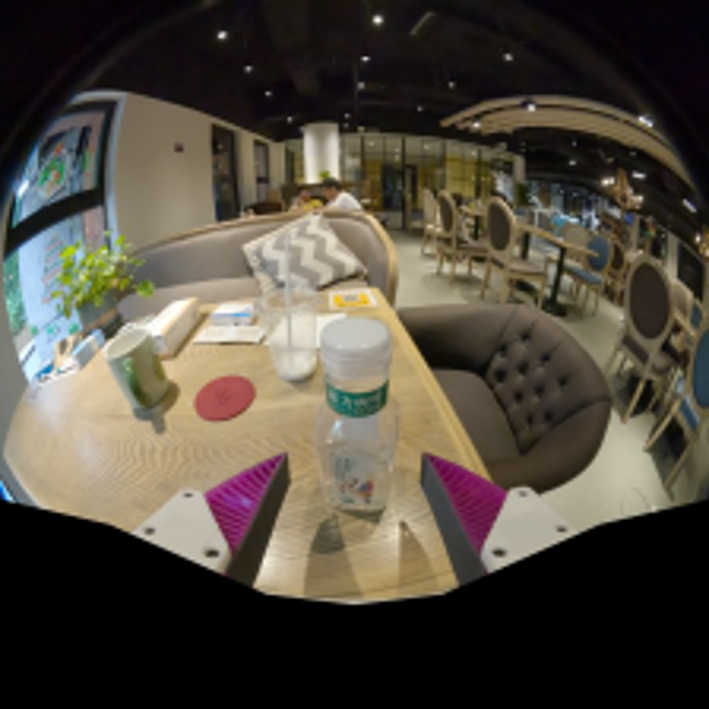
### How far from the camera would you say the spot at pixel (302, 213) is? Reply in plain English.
From where the picture was taken, the spot at pixel (302, 213) is about 1.38 metres away.

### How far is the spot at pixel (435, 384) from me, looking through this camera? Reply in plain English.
Measured from the camera, the spot at pixel (435, 384) is 0.36 metres away.

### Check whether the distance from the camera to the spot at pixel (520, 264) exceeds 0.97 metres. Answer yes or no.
yes

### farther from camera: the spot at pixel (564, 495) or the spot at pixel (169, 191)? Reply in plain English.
Of the two, the spot at pixel (564, 495) and the spot at pixel (169, 191), the farther is the spot at pixel (169, 191).

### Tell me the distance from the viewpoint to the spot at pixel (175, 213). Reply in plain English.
Relative to the camera, the spot at pixel (175, 213) sits at a depth of 2.02 metres.

